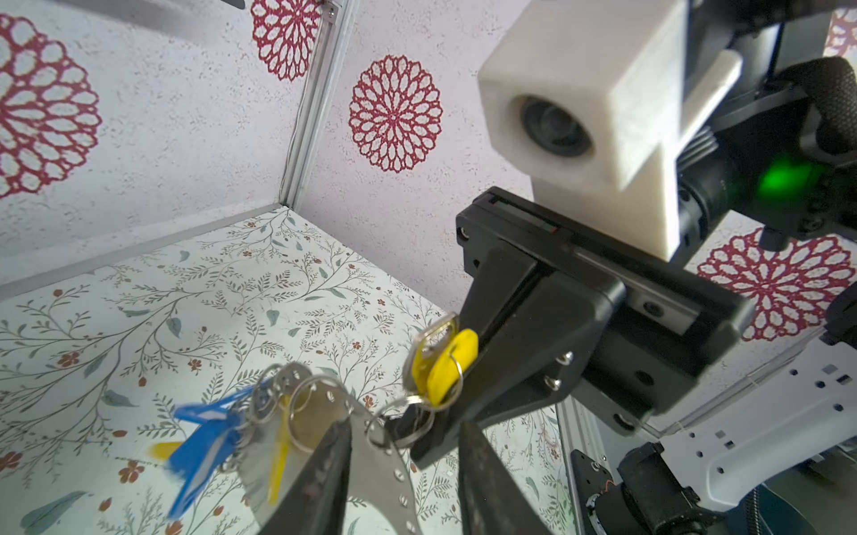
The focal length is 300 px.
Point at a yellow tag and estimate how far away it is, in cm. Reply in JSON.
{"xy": [462, 348], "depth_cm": 9.4}
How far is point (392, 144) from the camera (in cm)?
65.6
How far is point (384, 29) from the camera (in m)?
0.584
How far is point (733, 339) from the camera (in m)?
0.088
